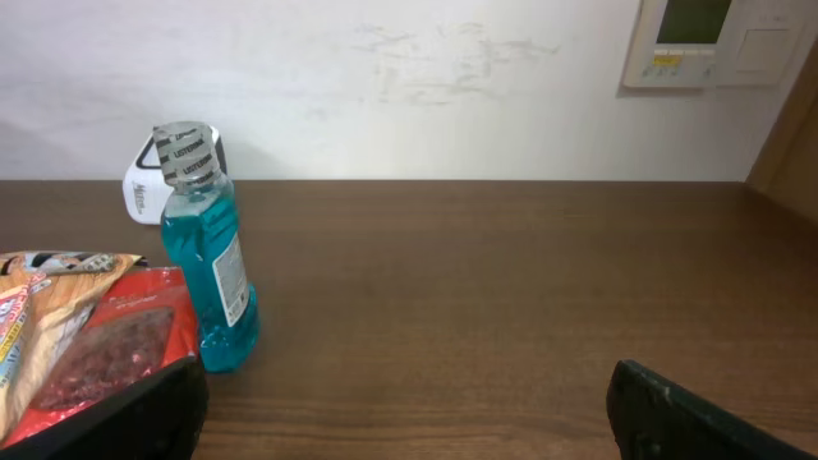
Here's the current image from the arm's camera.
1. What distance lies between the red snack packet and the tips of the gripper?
about 0.270 m
